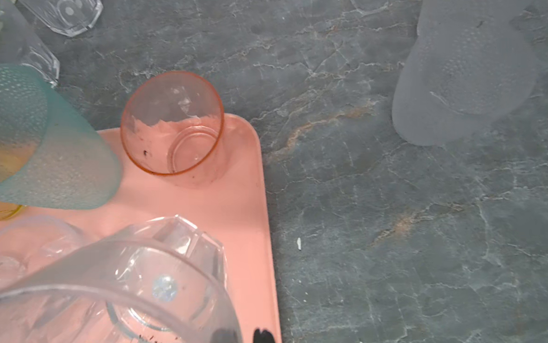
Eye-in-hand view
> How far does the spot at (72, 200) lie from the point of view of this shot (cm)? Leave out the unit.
22.2
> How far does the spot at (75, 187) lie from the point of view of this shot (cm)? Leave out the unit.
21.2
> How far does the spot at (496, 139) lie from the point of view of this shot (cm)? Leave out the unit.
29.0
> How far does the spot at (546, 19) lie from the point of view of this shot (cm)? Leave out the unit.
32.1
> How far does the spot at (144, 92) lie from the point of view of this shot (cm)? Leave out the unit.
21.6
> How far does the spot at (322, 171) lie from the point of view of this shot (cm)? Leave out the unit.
28.3
